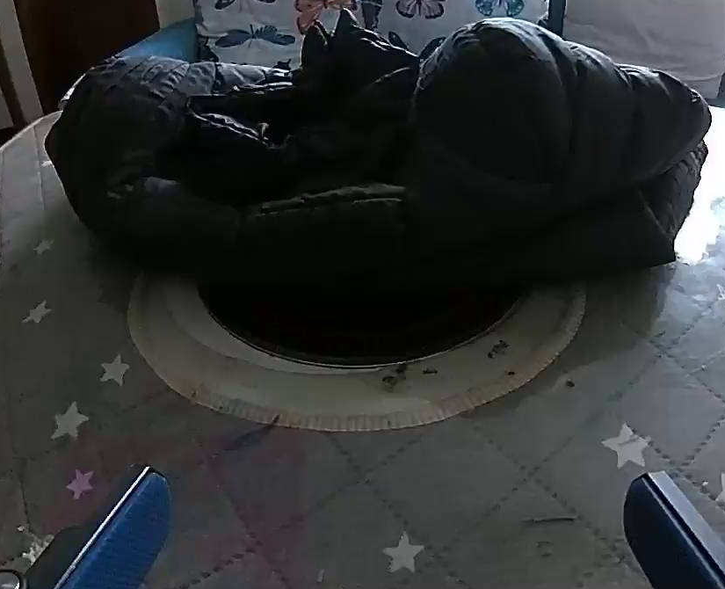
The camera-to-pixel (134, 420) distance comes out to twenty-four centimetres.
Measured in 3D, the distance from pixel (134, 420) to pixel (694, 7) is one hundred ninety-three centimetres.
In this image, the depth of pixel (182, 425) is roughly twenty-four centimetres.
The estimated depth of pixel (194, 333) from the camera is twenty-nine centimetres.
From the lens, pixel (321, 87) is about thirty-one centimetres away.
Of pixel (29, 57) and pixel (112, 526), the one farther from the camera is pixel (29, 57).
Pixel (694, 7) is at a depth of one hundred thirty-seven centimetres.
